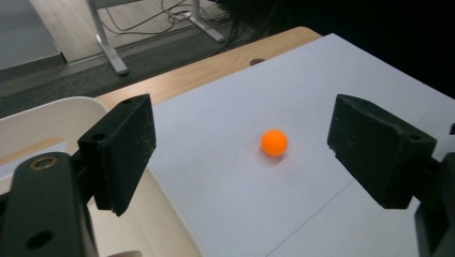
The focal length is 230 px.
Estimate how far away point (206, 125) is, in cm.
39.6
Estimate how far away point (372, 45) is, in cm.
114.4
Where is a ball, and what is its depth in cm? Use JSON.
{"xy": [275, 142], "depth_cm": 34.1}
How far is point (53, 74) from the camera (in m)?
1.47
